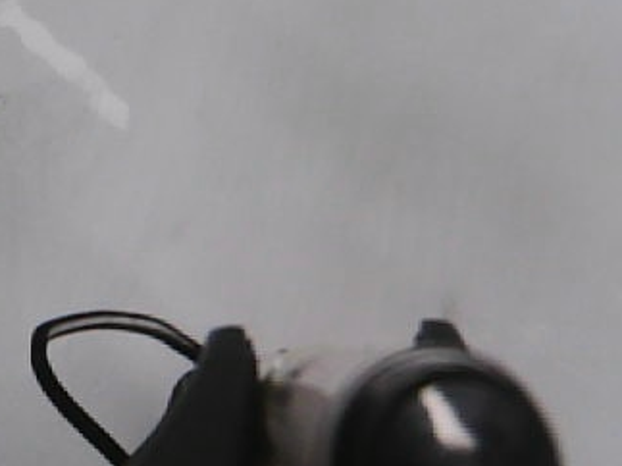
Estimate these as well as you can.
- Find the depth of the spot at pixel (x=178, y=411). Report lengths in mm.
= 97
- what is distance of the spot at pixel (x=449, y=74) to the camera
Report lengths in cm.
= 19.7
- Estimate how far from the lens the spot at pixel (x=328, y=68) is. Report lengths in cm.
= 20.4
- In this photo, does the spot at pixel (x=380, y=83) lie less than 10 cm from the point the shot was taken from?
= No.
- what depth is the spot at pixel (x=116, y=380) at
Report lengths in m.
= 0.212
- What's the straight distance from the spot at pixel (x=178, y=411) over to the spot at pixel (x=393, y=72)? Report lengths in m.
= 0.120
